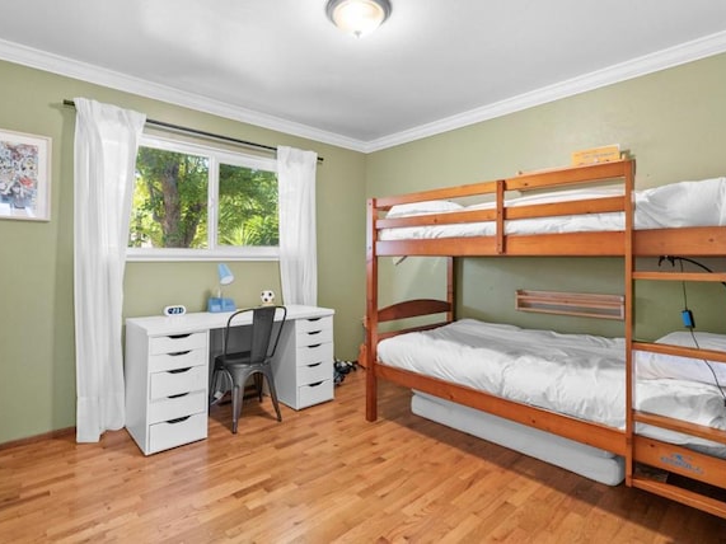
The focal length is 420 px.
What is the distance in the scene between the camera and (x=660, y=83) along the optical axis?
265cm

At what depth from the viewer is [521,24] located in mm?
2296

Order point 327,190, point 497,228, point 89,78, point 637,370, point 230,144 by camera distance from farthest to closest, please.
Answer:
point 327,190 > point 230,144 > point 89,78 > point 497,228 > point 637,370

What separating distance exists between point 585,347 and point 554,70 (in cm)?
184

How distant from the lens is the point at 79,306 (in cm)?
259

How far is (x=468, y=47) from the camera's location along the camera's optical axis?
2.52m

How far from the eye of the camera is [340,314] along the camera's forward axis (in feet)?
14.2

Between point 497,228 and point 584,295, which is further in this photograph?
point 584,295

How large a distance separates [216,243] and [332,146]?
1593 millimetres

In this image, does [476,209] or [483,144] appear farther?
[483,144]

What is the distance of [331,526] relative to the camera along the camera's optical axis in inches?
71.5

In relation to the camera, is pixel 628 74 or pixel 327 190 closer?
pixel 628 74

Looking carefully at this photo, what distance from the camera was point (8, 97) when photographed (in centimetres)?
244

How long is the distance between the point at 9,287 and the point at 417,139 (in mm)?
3397

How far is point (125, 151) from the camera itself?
276 centimetres

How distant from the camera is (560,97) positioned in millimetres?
3089

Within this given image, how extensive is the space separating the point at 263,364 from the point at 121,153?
1727mm

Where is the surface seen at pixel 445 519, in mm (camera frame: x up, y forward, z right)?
(-1112, 1880, 370)

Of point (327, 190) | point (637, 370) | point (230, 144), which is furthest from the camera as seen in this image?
point (327, 190)

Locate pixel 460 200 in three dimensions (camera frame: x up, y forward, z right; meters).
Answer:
(0.63, 3.65, 0.85)

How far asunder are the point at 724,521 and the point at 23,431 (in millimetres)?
3742

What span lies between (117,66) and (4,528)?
265 centimetres

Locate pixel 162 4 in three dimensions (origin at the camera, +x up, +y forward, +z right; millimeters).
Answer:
(1348, 2067, -1014)
